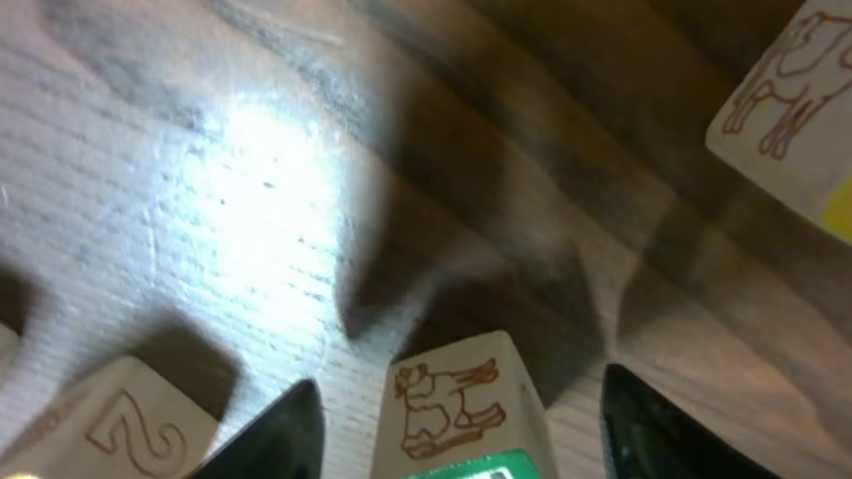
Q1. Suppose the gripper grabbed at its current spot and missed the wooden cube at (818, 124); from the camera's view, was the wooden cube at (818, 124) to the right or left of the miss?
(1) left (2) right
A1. 2

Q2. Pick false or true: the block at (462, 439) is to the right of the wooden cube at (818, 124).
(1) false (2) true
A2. 1

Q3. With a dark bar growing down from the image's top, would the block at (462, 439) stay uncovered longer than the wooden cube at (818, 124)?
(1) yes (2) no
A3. 1

